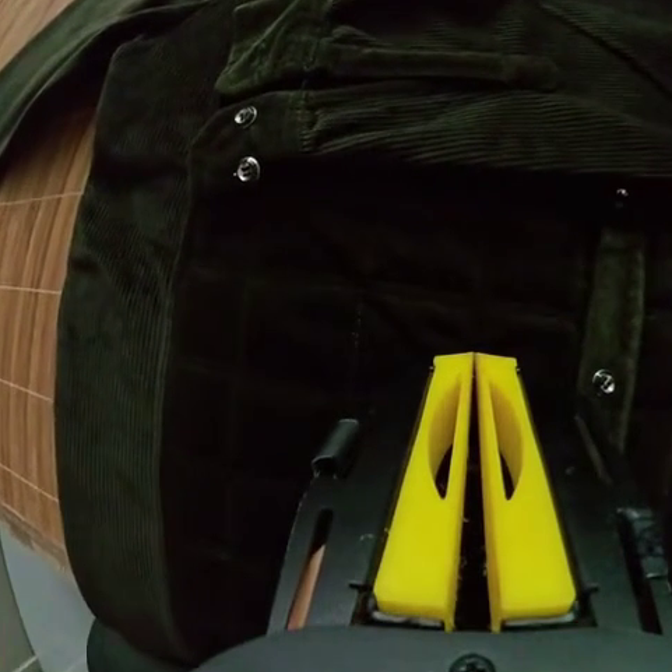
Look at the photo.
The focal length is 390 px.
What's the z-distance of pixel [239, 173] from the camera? In this image, the depth of pixel [239, 173] is roughly 187 mm.
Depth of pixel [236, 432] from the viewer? The distance from the camera to pixel [236, 432] is 200 mm.
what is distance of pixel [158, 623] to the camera From the lens, pixel [158, 623] is about 213 mm away.
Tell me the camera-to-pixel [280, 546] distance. From the viewpoint of this photo, pixel [280, 546] is 191 mm away.
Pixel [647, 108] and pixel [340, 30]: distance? Measured point to point, pixel [647, 108] and pixel [340, 30] are 175 mm apart.
